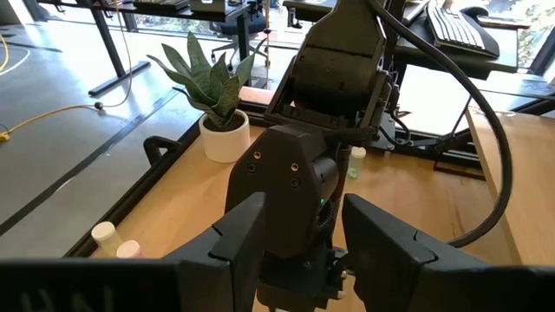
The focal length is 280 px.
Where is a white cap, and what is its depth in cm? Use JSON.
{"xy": [127, 251], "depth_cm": 35.8}
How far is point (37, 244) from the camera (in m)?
1.459
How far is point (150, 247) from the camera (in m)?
0.432
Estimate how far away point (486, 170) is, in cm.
35.8
